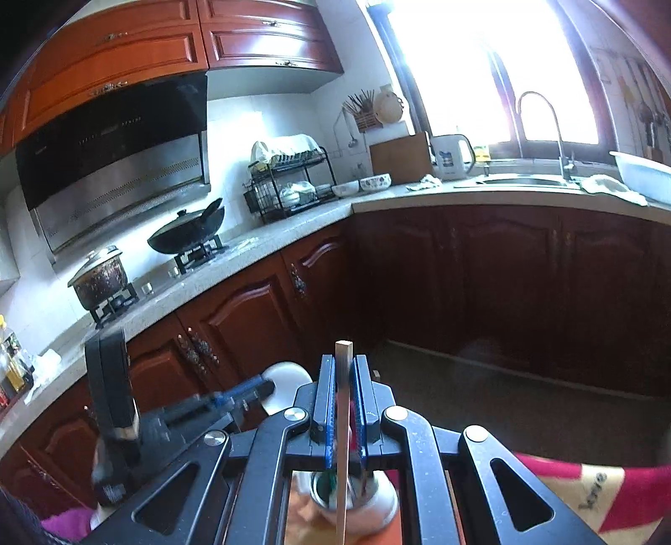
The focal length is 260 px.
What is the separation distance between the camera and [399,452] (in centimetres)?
6.5

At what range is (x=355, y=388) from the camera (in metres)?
0.098

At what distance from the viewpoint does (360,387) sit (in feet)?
0.311

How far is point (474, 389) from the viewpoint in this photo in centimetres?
92.9

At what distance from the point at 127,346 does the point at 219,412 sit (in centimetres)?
59.3

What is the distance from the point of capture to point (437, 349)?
1.138m

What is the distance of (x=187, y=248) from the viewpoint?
805 mm

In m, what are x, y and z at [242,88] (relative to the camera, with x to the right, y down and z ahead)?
(-0.522, -1.145, 0.996)

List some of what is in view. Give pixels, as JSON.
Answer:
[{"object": "single light wooden chopstick", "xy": [344, 419]}]

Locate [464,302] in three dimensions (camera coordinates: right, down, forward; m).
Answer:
(0.487, 0.018, 0.909)

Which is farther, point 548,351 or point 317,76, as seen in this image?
point 317,76

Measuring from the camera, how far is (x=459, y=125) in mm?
1054

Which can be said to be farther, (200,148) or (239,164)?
(239,164)

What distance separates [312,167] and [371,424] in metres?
1.639

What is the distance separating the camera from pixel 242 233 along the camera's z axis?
1.287m

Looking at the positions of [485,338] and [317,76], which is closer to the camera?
[485,338]

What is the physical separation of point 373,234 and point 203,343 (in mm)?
759

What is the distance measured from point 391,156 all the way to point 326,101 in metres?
0.634
